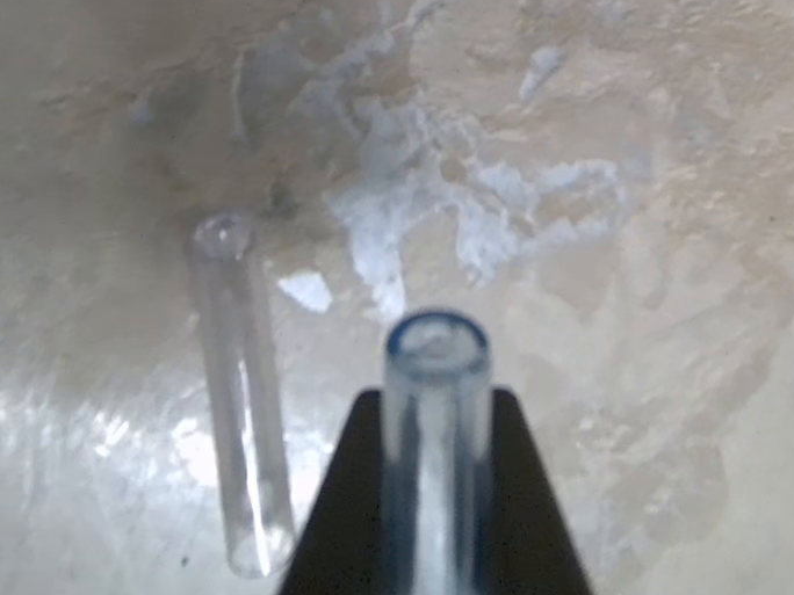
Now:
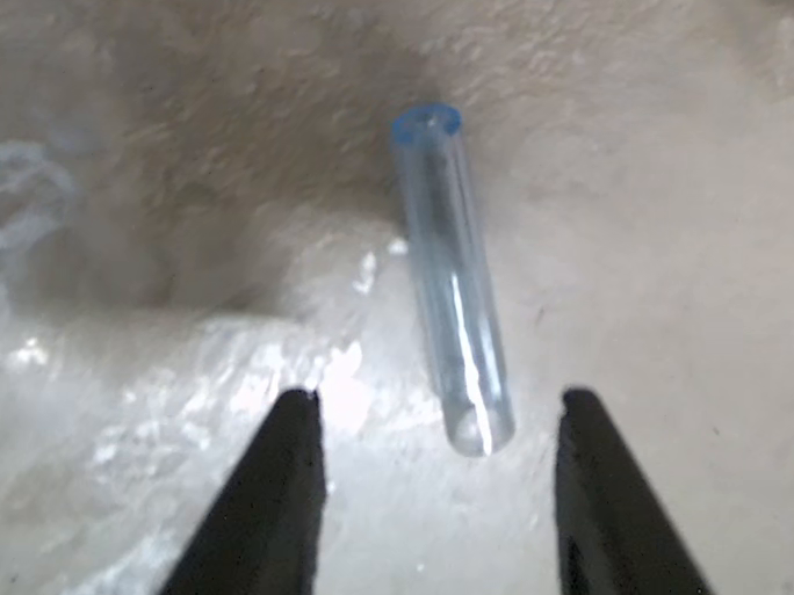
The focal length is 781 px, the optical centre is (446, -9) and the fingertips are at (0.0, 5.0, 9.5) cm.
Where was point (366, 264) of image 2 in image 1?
[787, 305]
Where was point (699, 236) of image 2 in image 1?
out of view
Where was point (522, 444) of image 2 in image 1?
out of view
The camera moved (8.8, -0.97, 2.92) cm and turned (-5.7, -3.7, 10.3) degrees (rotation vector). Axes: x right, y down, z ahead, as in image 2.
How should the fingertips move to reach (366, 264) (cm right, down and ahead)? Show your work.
In image 1: (787, 305)
Lens distortion: small
With the camera's turn undone = (787, 305) rotated by (5.7, 3.7, -10.3) degrees = (882, 157)
Parallax in x = 882 − 366 = 516 px
Pixels from centre = 882 − 446 = 436 px
Depth = (focal length × move right − pixels from centre × move ahead) ÷ parallax = (781 × 8.8 − 436 × 2.92) ÷ 516 = (6872.8 − 1273.12) ÷ 516 = 5599.68 ÷ 516 = 10.9 cm
Right of the camera ≈ -1.1 cm
Down from the camera ≈ 3.6 cm
From the fingertips = (right, down, depth) − fingertips = (-1.1, 3.6, 10.9) − (0.0, 5.0, 9.5) = (-1.1, -1.4, 1.4) cm
If I closed now, would that point be between the fingertips? no
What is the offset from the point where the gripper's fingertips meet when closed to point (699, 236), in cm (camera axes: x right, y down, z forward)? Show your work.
In image 1: out of view, so can't triangulate
Depth by eye ≈ 12.2 cm
Right of the camera ≈ 4.0 cm
Down from the camera ≈ 3.6 cm
From the fingertips = (right, down, depth) − fingertips = (4.0, 3.6, 12.2) − (0.0, 5.0, 9.5) = (4.0, -1.4, 2.7) cm
If I closed now, would that point be between the fingertips? no
